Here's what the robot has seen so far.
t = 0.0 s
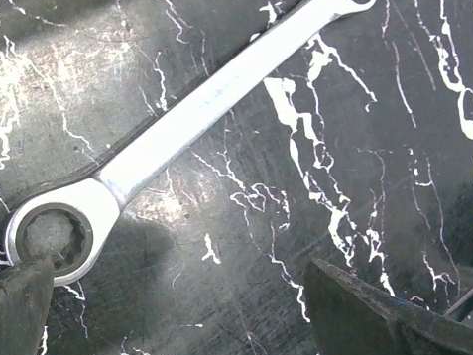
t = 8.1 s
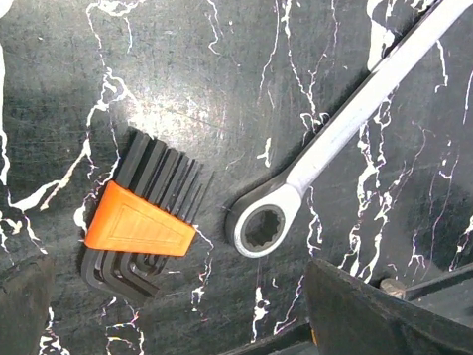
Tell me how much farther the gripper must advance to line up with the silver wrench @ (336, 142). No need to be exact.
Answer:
100 millimeters.
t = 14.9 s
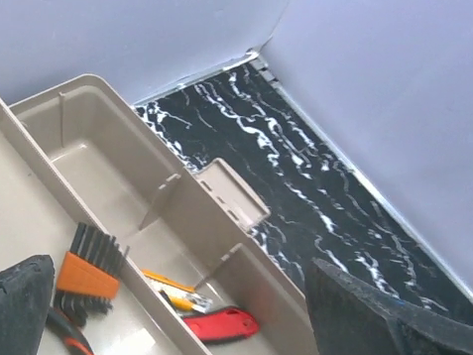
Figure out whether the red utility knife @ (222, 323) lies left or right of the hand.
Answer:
Right.
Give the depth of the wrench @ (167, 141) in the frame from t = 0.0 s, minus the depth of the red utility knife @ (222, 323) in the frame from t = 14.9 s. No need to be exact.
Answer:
-304 millimeters.
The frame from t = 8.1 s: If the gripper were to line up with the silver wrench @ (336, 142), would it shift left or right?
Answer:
Right.
